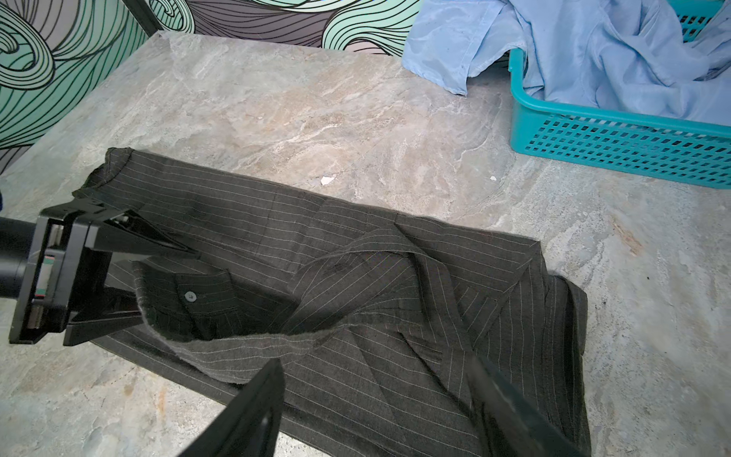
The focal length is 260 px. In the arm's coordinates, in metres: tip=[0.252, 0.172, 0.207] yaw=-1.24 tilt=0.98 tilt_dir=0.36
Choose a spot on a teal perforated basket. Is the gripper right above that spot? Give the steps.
Teal perforated basket: pixel (617, 139)
Where the gripper would land: (380, 375)
Offset right in the picture ≈ 0.296 m
Offset up in the picture ≈ 0.234 m
Picture right, in the arm's axes = (cos(yaw), sin(yaw)) = (cos(-1.24), sin(-1.24)) = (0.325, -0.946)
Picture up, in the arm's axes = (-sin(yaw), cos(yaw)) = (0.946, 0.325)
Move = offset right × picture right + offset up × picture up = 0.296 × (0.325, -0.946) + 0.234 × (0.946, 0.325) = (0.318, -0.204) m
New position = tip + move = (0.252, 0.172) + (0.318, -0.204) = (0.570, -0.032) m
Distance to move = √(0.318² + (-0.204)²) = 0.378 m
Lined up (within 0.02 m)? 0.378 ≥ 0.02, so no
